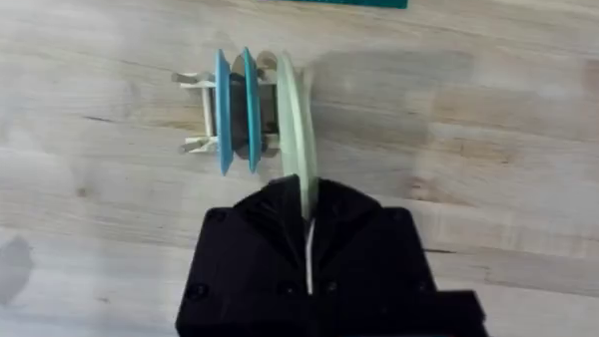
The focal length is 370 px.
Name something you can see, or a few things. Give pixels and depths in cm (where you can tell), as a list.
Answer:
- dish rack (206, 113): 39.0 cm
- cream plate (293, 116)

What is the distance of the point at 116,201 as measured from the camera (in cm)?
41.5

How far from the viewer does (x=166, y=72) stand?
0.394 meters

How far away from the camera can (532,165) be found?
413mm

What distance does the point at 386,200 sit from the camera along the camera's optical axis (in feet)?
1.372

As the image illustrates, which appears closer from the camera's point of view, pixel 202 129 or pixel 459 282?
pixel 202 129

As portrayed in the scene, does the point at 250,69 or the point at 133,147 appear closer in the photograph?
the point at 250,69

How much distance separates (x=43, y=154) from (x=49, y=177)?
27 millimetres

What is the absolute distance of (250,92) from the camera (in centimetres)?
28.4

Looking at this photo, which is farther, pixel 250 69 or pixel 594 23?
pixel 594 23

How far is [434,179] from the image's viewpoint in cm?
41.5

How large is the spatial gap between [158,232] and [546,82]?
1.536 ft

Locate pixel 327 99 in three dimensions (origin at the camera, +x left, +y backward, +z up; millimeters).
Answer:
(-31, -399, 76)

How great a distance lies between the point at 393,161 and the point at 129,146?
0.295 metres

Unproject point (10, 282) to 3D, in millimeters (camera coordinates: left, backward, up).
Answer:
(334, -430, -132)

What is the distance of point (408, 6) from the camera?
0.385m

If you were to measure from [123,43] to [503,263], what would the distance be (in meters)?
0.497

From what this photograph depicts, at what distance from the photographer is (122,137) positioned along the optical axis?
404mm
